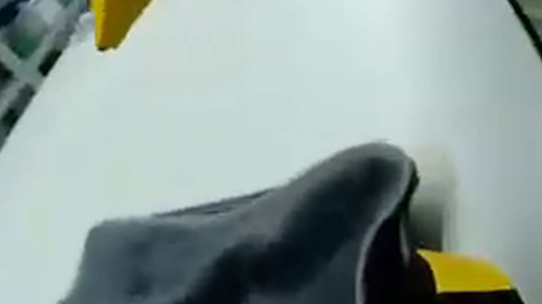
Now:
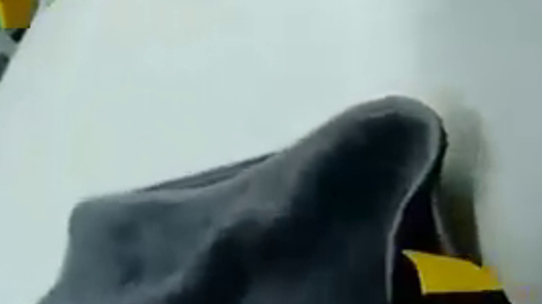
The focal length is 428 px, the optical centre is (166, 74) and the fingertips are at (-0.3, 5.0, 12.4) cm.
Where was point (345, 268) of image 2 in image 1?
[325, 287]
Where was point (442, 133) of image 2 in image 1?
[413, 174]
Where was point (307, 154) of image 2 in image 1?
[300, 189]
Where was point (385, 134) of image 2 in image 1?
[363, 174]
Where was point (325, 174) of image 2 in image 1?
[313, 207]
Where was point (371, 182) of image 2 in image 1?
[350, 216]
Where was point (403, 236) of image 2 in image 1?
[372, 258]
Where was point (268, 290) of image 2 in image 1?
[260, 303]
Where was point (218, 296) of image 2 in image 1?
out of view
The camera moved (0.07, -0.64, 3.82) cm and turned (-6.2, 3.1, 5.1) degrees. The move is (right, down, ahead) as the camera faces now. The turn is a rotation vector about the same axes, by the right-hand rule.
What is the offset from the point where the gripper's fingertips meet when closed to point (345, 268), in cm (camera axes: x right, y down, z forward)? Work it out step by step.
Match in image 1: (325, 287)
Lens distortion: noticeable, but triangulation still works here
Corrected for the turn = (325, 287) rotated by (6.2, -3.1, -5.1) degrees = (308, 216)
Disparity in y = 216 − 268 = -52 px
Pixels from centre = 216 − 74 = 142 px
Depth = (focal length × move down − pixels from centre × move ahead) ÷ disparity = (428 × (-0.64) − 142 × 3.82) ÷ (-52) = (-273.92 − 542.44) ÷ (-52) = -816.36 ÷ (-52) = 15.7 cm
Right of the camera ≈ 7.7 cm
Down from the camera ≈ 8.3 cm
Offset = (right, down, depth) − fingertips = (7.7, 8.3, 15.7) − (-0.3, 5.0, 12.4) = (8.0, 3.3, 3.3) cm
Between the fingers? no
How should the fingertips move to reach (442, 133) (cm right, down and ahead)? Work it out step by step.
Match in image 1: (413, 174)
Lens distortion: noticeable, but triangulation still works here
Corrected for the turn = (413, 174) rotated by (6.2, -3.1, -5.1) degrees = (385, 104)
Disparity in x = 385 − 442 = -57 px
Pixels from centre = 385 − 166 = 219 px
Depth = (focal length × move right − pixels from centre × move ahead) ÷ disparity = (428 × 0.07 − 219 × 3.82) ÷ (-57) = (29.96 − 836.58) ÷ (-57) = -806.62 ÷ (-57) = 14.2 cm
Right of the camera ≈ 10.9 cm
Down from the camera ≈ 2.3 cm
Offset = (right, down, depth) − fingertips = (10.9, 2.3, 14.2) − (-0.3, 5.0, 12.4) = (11.2, -2.7, 1.8) cm
Between the fingers? no
